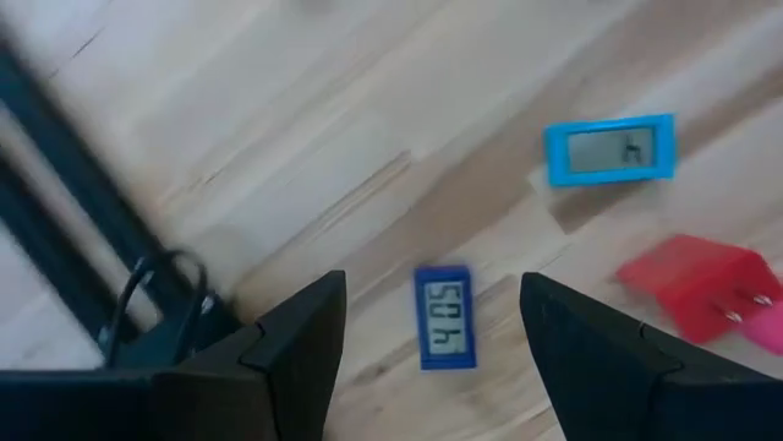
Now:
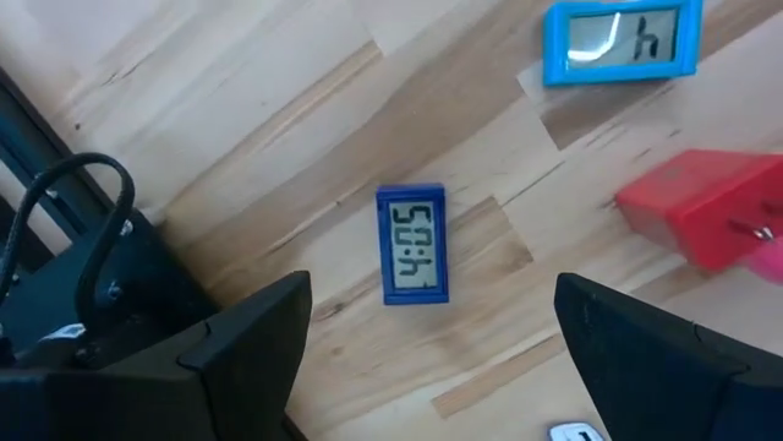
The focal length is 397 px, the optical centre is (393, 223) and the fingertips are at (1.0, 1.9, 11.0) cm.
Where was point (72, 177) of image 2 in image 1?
[164, 269]
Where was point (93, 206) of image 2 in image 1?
[180, 292]
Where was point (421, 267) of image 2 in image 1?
[452, 336]
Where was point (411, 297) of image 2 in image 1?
[444, 362]
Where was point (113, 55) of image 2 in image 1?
[199, 165]
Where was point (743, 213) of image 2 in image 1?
[720, 295]
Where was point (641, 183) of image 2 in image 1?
[638, 262]
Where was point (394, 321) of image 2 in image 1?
[430, 383]
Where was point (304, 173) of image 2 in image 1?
[352, 257]
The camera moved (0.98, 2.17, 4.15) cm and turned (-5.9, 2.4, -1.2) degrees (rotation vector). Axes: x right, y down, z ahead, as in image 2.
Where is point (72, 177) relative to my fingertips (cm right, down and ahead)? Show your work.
In image 1: (164, 269)
Lens distortion: small
Corrected for the turn = (164, 269) rotated by (5.9, -2.4, 1.2) degrees = (142, 223)
Shift in x = 142 − 72 = 70 px
Pixels from centre = 142 − 393 = -251 px
Depth = (focal length × move right − pixels from centre × move ahead) / shift = (397 × 0.98 − (-251) × 4.15) / 70 = (389.06 − (-1041.65)) / 70 = 1430.71 / 70 = 20.4 cm
Right of the camera ≈ -16.7 cm
Down from the camera ≈ -2.4 cm
From the fingertips = (right, down, depth) − fingertips = (-16.7, -2.4, 20.4) − (1.0, 1.9, 11.0) = (-17.7, -4.3, 9.4) cm
Between the fingers? no
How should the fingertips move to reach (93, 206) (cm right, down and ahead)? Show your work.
In image 1: (180, 292)
Lens distortion: small
Corrected for the turn = (180, 292) rotated by (5.9, -2.4, 1.2) degrees = (160, 247)
Shift in x = 160 − 93 = 67 px
Pixels from centre = 160 − 393 = -233 px
Depth = (focal length × move right − pixels from centre × move ahead) / shift = (397 × 0.98 − (-233) × 4.15) / 67 = (389.06 − (-966.95)) / 67 = 1356.01 / 67 = 20.2 cm
Right of the camera ≈ -15.5 cm
Down from the camera ≈ -0.9 cm
From the fingertips = (right, down, depth) − fingertips = (-15.5, -0.9, 20.2) − (1.0, 1.9, 11.0) = (-16.5, -2.8, 9.2) cm
Between the fingers? no
